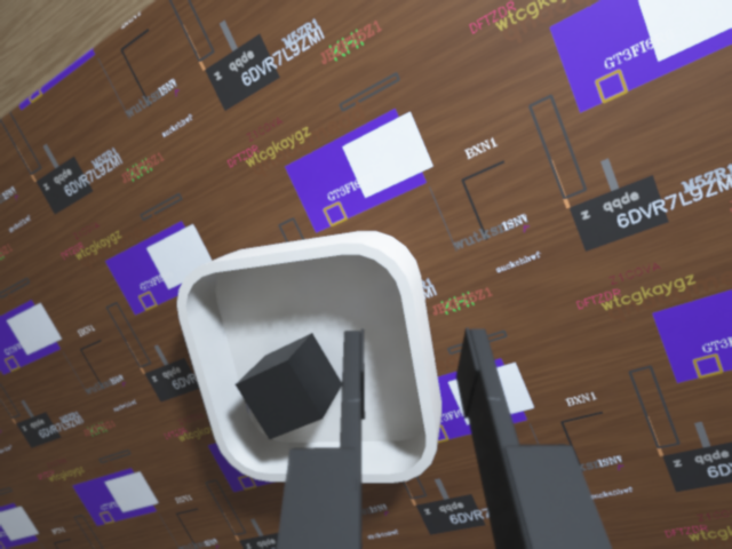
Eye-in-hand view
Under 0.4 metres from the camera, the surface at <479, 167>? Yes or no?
yes

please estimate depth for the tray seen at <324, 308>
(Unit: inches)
10.9 inches

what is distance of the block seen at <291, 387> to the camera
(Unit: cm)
25.1 centimetres

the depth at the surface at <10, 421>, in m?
0.383 metres

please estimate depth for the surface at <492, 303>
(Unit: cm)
25.4 centimetres

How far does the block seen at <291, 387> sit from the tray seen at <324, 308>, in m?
0.053 metres

